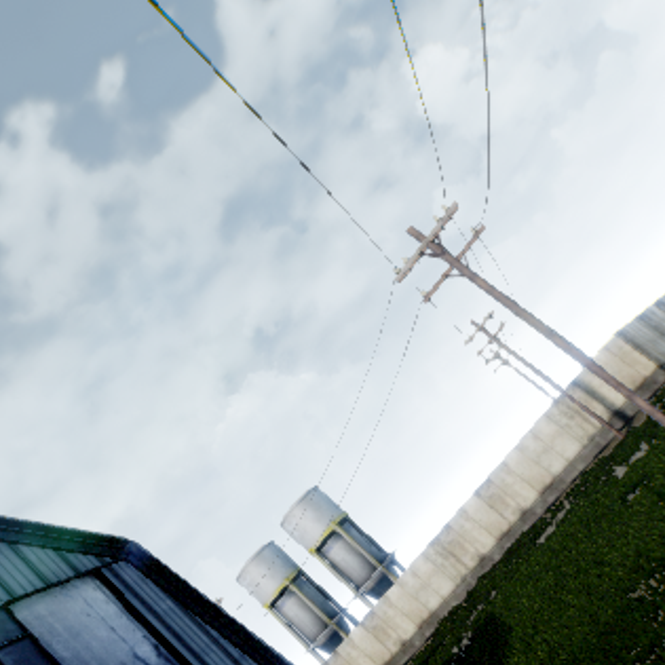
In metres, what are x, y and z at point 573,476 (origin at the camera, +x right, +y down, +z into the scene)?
(13.64, 8.39, 38.07)

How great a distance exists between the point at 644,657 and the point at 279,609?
40093 mm

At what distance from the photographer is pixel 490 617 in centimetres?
2634

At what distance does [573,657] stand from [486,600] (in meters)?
17.3

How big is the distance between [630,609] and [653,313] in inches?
631

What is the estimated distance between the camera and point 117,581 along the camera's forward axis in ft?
63.4

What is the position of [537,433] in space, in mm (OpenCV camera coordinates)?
(11767, 6095, 38916)

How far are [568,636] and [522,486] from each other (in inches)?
894

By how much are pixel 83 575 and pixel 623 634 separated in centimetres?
1422

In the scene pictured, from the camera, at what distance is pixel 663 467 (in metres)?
21.4

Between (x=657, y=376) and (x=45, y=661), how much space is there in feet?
111

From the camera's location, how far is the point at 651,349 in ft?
114

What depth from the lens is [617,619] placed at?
48.4 feet

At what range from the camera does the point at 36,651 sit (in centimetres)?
1474

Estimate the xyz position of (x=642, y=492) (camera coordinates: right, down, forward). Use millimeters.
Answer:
(9381, 4981, 20284)

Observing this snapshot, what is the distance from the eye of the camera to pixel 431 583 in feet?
130

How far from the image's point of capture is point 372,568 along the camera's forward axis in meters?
46.8

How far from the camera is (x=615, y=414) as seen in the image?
37.9 m
